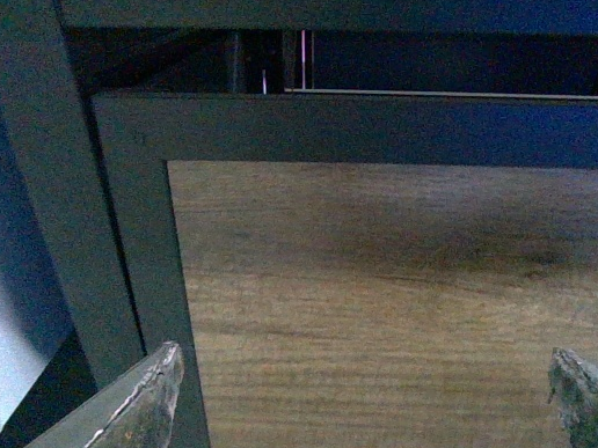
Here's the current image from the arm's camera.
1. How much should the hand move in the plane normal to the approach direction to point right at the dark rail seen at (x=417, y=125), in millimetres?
28 mm to the right, then 26 mm up
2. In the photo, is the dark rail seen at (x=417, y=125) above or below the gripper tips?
above
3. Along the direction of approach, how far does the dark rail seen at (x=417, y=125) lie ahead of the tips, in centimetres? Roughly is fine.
about 11 cm
